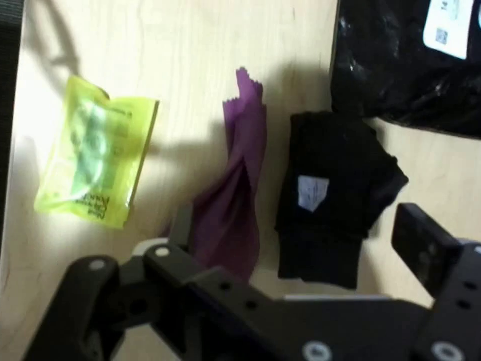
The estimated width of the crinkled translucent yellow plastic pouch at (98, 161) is 2.5 inches.
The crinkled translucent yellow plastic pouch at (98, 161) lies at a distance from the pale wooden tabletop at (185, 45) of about 4.4 inches.
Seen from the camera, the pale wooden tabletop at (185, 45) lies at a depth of 11.2 inches.
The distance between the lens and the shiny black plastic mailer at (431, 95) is 12.1 inches.
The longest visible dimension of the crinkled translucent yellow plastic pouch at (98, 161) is 3.6 inches.
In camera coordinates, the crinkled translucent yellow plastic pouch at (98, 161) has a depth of 10.7 inches.
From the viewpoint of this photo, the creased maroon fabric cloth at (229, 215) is 11.6 inches away.
